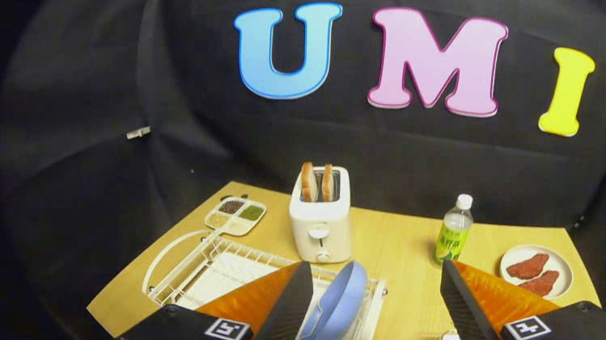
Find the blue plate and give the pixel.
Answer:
(335, 312)

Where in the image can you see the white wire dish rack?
(214,267)

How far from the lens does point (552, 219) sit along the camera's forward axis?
60.4cm

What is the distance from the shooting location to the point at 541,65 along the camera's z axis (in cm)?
42.0

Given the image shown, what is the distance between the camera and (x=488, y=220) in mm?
691

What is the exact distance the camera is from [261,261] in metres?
0.570

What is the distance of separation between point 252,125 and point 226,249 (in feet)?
1.421

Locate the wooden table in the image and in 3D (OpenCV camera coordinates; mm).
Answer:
(400, 247), at (220, 216, 574)

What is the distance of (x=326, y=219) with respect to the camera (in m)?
0.489

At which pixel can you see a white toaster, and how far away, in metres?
(319, 219), 0.490 metres

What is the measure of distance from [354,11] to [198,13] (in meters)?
0.541

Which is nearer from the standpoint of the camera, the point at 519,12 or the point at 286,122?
the point at 519,12

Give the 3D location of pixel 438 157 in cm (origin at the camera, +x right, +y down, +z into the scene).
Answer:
(36.7, -4.0, 65.4)

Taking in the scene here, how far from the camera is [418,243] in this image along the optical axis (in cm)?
57.7

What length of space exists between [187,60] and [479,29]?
905 mm

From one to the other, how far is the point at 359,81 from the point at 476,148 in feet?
1.249

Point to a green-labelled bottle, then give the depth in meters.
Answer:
(454, 233), 0.432 meters

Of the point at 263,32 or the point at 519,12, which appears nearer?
the point at 519,12

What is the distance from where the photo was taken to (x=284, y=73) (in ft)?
2.285

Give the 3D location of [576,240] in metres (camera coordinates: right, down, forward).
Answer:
(1.021, 0.353, 0.577)

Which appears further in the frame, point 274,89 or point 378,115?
point 274,89

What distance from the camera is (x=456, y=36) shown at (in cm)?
48.2
